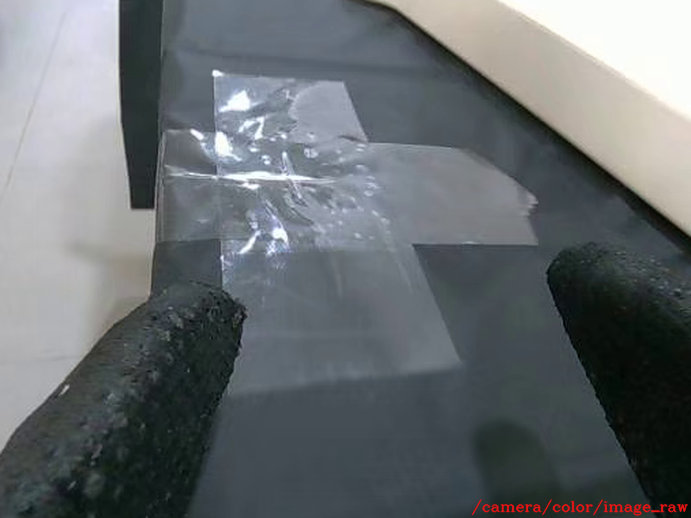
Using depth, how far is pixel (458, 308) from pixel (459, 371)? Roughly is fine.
approx. 2 cm
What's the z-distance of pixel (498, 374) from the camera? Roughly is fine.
approx. 15 cm
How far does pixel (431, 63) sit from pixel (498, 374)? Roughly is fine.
approx. 20 cm
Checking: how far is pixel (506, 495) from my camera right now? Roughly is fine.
approx. 13 cm
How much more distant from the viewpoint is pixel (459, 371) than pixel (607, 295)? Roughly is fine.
approx. 7 cm
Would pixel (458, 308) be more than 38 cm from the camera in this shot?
no
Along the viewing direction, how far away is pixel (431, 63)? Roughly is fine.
approx. 29 cm
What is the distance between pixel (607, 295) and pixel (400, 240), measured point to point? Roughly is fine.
approx. 11 cm
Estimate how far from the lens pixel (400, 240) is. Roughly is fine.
approx. 19 cm
